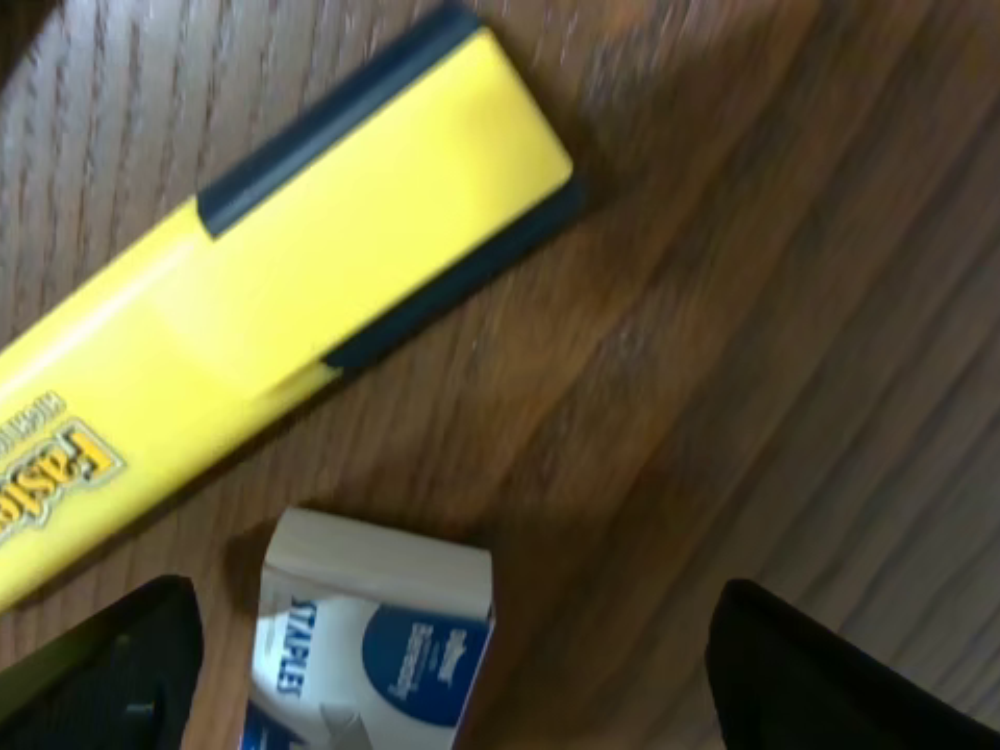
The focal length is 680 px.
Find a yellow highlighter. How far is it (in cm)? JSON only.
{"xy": [173, 365], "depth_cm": 7.2}
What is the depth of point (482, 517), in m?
0.098
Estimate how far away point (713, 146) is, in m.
0.077
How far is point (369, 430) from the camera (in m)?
0.092
